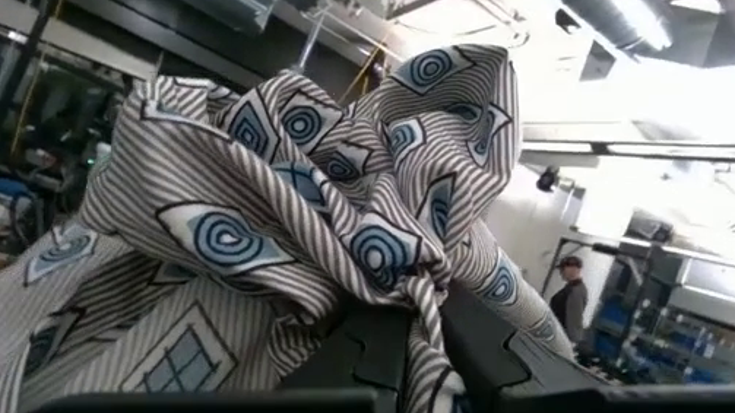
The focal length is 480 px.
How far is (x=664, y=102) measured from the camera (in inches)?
108.05

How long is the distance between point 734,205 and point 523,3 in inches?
117.35

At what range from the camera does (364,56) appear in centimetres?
450.2

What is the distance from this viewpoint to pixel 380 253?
0.09 meters

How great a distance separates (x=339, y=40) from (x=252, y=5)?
813mm

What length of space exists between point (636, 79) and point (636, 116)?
461mm

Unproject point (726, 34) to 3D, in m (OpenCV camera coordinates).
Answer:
(1.636, -0.785, 2.115)

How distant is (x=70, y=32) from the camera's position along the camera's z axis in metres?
3.90

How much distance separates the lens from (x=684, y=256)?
14.336 ft

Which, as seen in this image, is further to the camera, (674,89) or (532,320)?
(674,89)

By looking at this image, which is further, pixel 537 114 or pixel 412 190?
pixel 537 114

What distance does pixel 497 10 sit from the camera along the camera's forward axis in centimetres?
304.9

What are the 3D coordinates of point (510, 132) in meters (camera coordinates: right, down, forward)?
(0.034, -0.018, 0.112)

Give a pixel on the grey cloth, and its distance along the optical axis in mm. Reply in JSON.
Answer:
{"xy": [417, 302], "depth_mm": 84}

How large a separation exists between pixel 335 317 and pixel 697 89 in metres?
3.08

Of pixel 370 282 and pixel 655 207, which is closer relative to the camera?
pixel 370 282

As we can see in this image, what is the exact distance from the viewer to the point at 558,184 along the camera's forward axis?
447.2 centimetres

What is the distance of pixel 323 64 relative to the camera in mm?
4569
